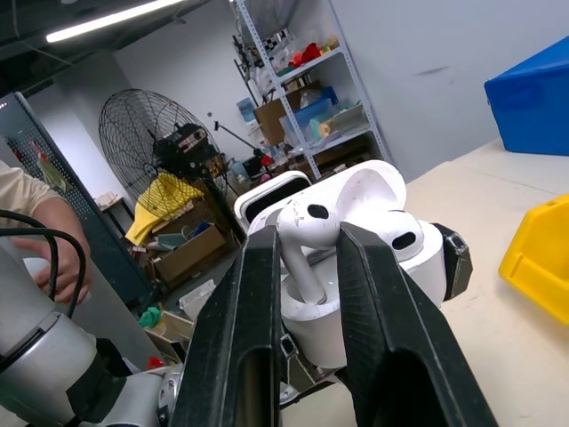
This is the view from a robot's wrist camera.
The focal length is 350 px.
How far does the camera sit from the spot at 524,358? Around 26.5 cm.
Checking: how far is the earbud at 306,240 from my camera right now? Around 9.6 cm.
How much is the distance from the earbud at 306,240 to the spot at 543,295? Around 28.2 cm.
